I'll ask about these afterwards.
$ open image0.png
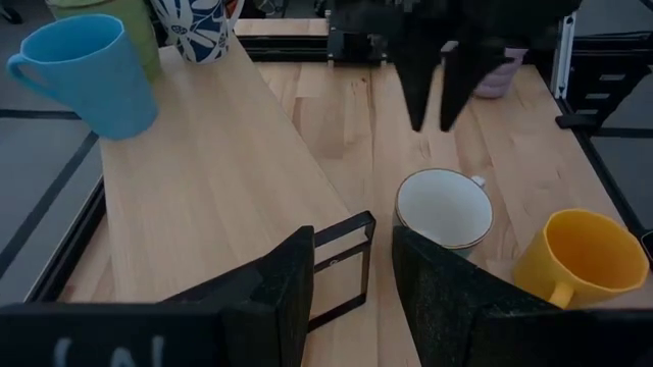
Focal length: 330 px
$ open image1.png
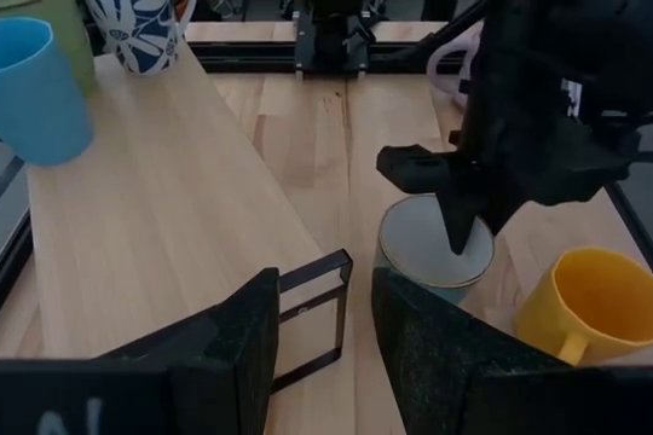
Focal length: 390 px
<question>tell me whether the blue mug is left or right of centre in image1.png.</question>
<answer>left</answer>
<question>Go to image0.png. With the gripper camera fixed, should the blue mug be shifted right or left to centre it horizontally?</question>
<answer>right</answer>
